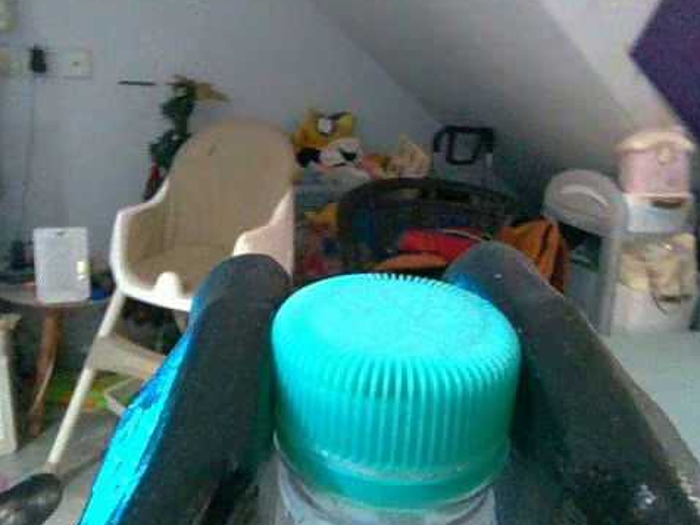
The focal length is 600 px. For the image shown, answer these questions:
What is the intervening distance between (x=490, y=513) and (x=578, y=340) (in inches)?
0.93

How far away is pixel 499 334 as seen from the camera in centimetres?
7.4

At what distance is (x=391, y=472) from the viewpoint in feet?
0.218

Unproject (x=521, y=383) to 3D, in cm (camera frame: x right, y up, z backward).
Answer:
(2.1, -1.4, -7.3)

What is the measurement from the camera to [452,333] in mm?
72

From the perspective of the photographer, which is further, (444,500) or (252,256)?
(252,256)

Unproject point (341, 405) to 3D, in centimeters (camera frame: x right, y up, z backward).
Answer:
(-0.1, -1.5, -6.5)

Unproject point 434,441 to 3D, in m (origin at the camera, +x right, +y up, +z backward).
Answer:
(0.009, -0.019, -0.066)

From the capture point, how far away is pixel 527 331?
0.077 metres

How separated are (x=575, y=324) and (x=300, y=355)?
0.117 feet

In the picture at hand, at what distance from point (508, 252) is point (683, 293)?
1486mm

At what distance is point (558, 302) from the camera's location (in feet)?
0.269

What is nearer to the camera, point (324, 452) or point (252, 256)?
point (324, 452)

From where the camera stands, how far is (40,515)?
0.238 metres

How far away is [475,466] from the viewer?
0.226 feet

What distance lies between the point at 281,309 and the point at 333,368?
1.4 centimetres

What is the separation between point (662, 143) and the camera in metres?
1.366

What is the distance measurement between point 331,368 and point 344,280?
0.065 ft

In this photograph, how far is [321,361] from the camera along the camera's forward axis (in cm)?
6.7
